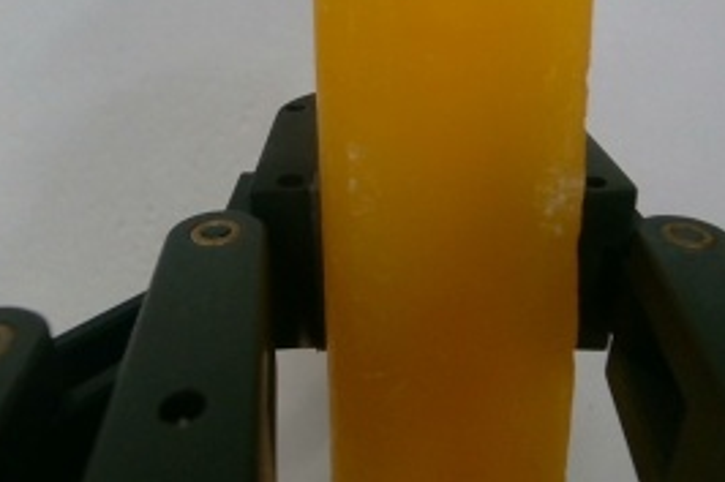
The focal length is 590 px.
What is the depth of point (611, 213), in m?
0.08
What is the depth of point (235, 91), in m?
0.18
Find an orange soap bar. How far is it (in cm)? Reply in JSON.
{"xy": [453, 1], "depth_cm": 6.8}
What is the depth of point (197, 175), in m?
0.17
